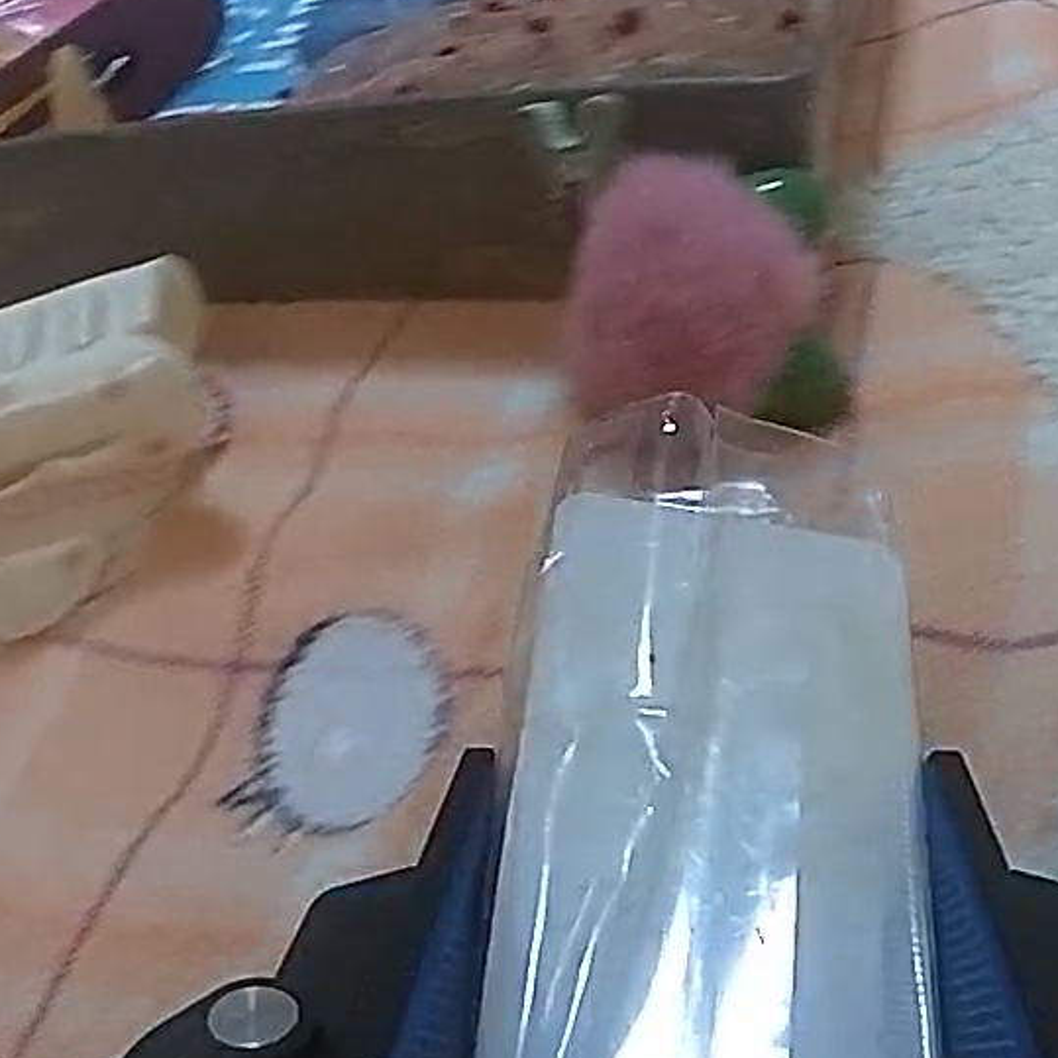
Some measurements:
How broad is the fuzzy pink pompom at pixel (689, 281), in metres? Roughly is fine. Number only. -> 0.03
